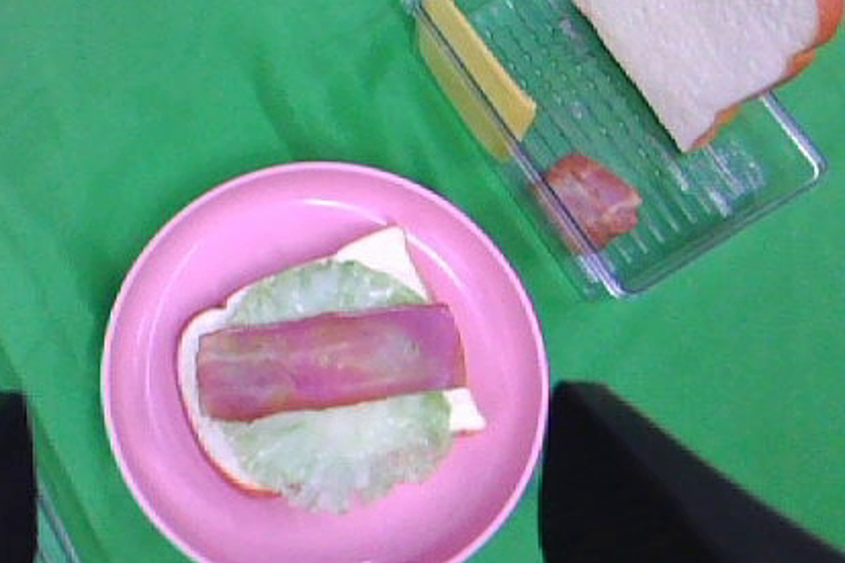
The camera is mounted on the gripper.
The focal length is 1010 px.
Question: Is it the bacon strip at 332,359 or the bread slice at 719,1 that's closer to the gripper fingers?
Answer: The bacon strip

